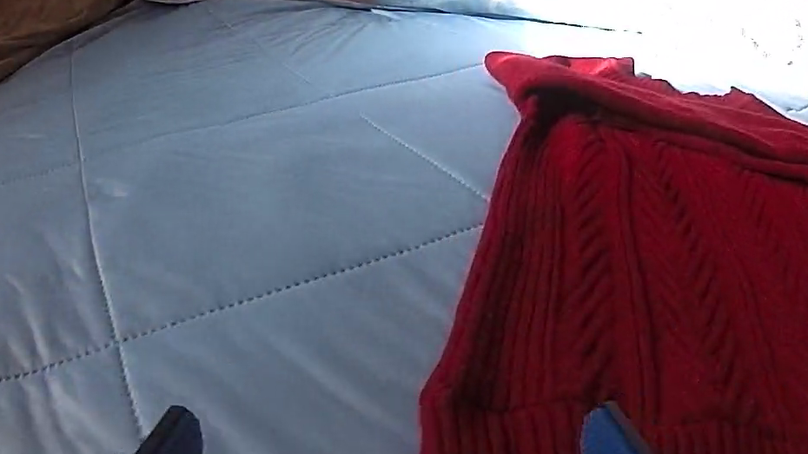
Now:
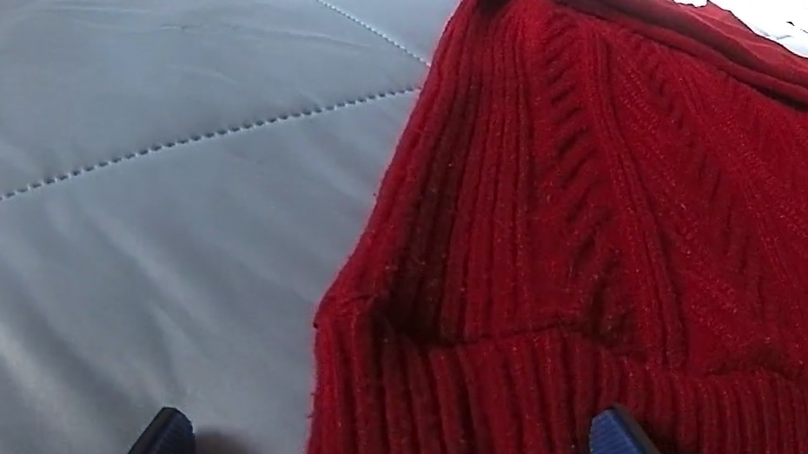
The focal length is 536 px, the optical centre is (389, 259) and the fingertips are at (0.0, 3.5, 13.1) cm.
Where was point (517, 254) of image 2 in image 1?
[544, 353]
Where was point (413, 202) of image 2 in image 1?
[478, 323]
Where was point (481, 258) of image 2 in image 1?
[521, 357]
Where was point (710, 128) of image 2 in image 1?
[714, 228]
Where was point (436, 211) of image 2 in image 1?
[492, 328]
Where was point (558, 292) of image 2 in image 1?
[569, 377]
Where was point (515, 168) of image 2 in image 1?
[548, 289]
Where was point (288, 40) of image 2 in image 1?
[379, 185]
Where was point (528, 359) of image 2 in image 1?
[547, 420]
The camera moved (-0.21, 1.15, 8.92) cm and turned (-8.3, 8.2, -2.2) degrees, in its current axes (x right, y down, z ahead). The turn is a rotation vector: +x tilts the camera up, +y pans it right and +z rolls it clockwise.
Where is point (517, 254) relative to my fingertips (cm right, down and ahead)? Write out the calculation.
Match in image 1: (544, 353)
Lens distortion: too large to triangulate
Estimated depth ≈ 15.3 cm
Right of the camera = (x − centre x) × depth ÷ focal length = (517 − 389) × 15.3 ÷ 536 = 3.7 cm
Down from the camera = (y − centre y) × depth ÷ focal length = (254 − 259) × 15.3 ÷ 536 = -0.1 cm
From the fingertips = (right, down, depth) − fingertips = (3.7, -0.1, 15.3) − (0.0, 3.5, 13.1) = (3.7, -3.6, 2.2) cm
If I closed now, would that point be between the fingertips? no
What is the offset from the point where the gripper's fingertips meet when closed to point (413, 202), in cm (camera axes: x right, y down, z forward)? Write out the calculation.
Match in image 1: (478, 323)
Lens distortion: small
Corrected for the turn = (478, 323) rotated by (8.3, -8.2, 2.2) degrees = (399, 246)
Parallax in y = 246 − 202 = 44 px
Pixels from centre = 246 − 259 = -13 px
Depth = (focal length × move down − pixels from centre × move ahead) ÷ parallax = (536 × 1.15 − (-13) × 8.92) ÷ 44 = (616.4 − (-115.96)) ÷ 44 = 732.36 ÷ 44 = 16.6 cm
Right of the camera = (x − centre x) × depth ÷ focal length = (413 − 389) × 16.6 ÷ 536 = 0.7 cm
Down from the camera = (y − centre y) × depth ÷ focal length = (202 − 259) × 16.6 ÷ 536 = -1.8 cm
From the fingertips = (right, down, depth) − fingertips = (0.7, -1.8, 16.6) − (0.0, 3.5, 13.1) = (0.7, -5.3, 3.5) cm
If I closed now, would that point be between the fingertips? no
